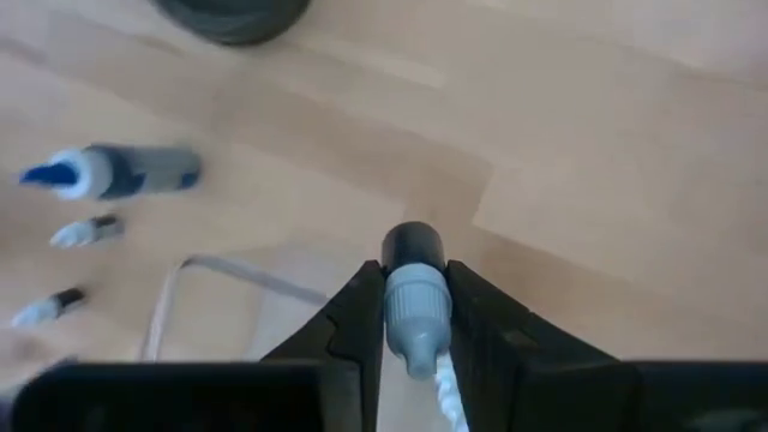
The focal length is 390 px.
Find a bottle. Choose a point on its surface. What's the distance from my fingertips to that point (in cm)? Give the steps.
Where the fingertips would meet: pixel (421, 283), depth ≈ 10.9 cm
Bottle: pixel (108, 172), depth ≈ 22.6 cm
Forward = object depth − fingertip depth = 22.6 − 10.9 = 11.7 cm
Right of the fingertips ≈ -17.2 cm
Down from the fingertips ≈ -4.5 cm
Distance = √(forward² + right² + down²) = √(11.7² + (-17.2)² + (-4.5)²) = 21.3 cm
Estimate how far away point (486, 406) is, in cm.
7.5
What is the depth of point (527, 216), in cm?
26.9
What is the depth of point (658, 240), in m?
0.256
